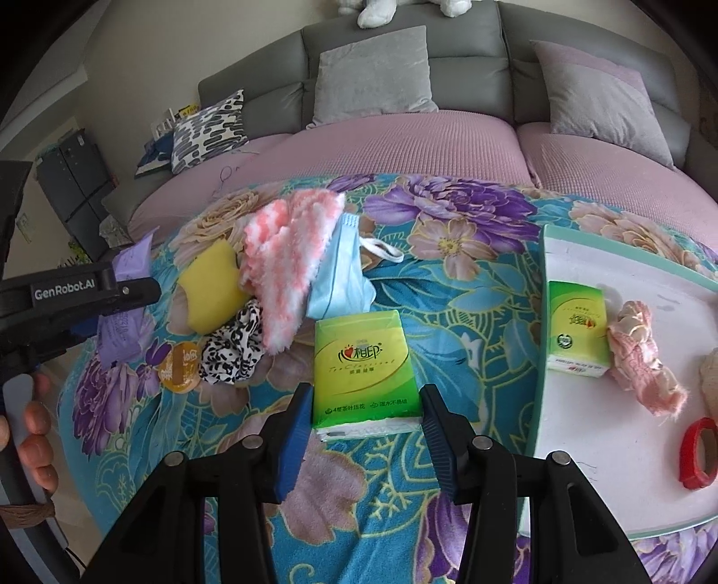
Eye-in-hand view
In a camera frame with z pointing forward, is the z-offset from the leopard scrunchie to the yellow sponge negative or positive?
positive
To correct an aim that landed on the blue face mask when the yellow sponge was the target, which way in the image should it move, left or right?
left
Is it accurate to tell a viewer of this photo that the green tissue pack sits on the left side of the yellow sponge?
no
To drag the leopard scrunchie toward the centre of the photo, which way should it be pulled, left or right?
right
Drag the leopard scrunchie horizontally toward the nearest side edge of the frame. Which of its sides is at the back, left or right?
right
